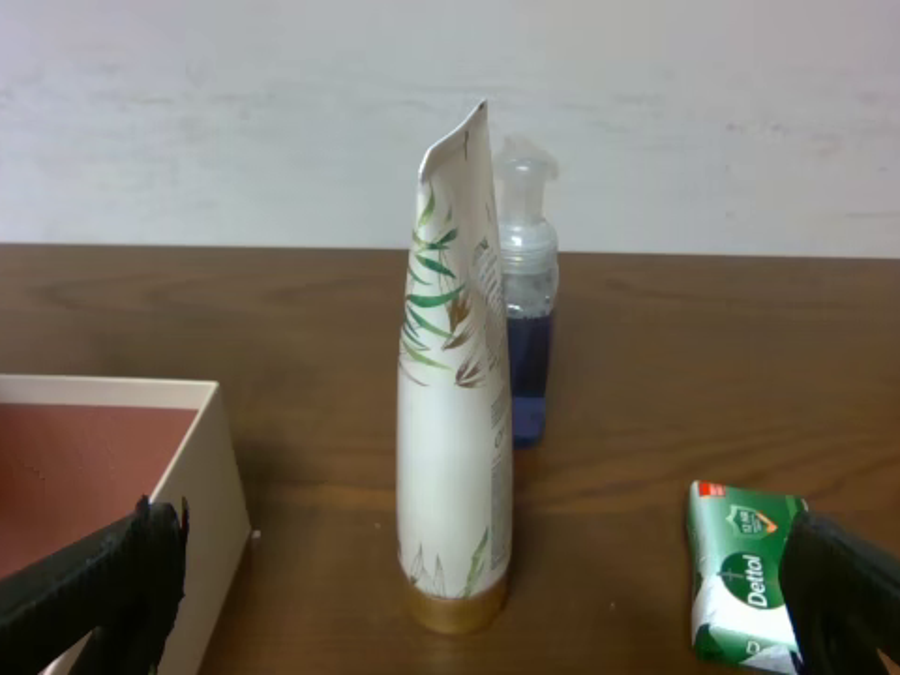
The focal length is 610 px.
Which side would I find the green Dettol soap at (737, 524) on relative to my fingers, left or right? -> Hmm, right.
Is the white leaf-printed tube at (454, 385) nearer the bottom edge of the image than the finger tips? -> No.
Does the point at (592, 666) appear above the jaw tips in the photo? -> No.
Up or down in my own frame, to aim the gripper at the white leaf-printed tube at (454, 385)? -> It's down.
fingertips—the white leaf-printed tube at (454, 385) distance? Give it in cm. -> I'd put it at 10.9 centimetres.
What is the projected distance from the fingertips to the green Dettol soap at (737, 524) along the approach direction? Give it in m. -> I'd say 0.153 metres.
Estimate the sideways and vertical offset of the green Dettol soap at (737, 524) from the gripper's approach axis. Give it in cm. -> You'd move 12.1 centimetres right and 13.0 centimetres down.
